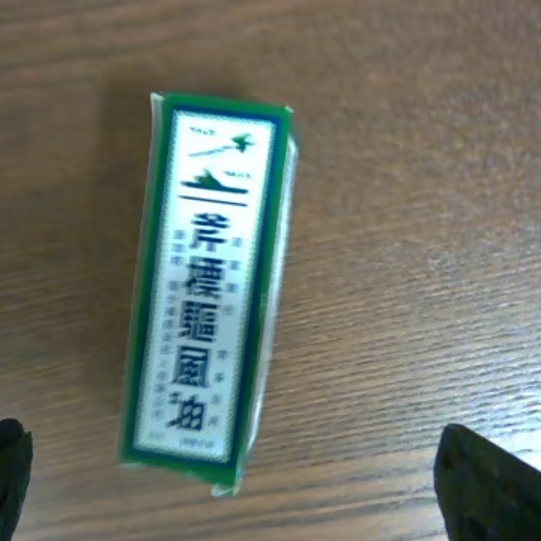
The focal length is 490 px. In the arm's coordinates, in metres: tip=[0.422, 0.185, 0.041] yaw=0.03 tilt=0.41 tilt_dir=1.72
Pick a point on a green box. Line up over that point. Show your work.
Green box: pixel (223, 158)
Where the gripper would land: (235, 407)
Gap right in the image: about -0.003 m
Gap up in the image: about 0.061 m
Image right, in the arm's axes = (cos(yaw), sin(yaw)) = (cos(0.03), sin(0.03)) = (1.000, 0.030)
Image up, in the arm's axes = (-sin(yaw), cos(yaw)) = (-0.030, 1.000)
Move = gap right * image right + gap up * image up = -0.003 * (1.000, 0.030) + 0.061 * (-0.030, 1.000) = (-0.005, 0.061) m
Goal = tip + move = (0.422, 0.185) + (-0.005, 0.061) = (0.417, 0.246) m
Length of the move = sqrt((-0.005)^2 + 0.061^2) = 0.061 m
Lined up to begin with (within 0.02 m)? 0.061 >= 0.02, so no
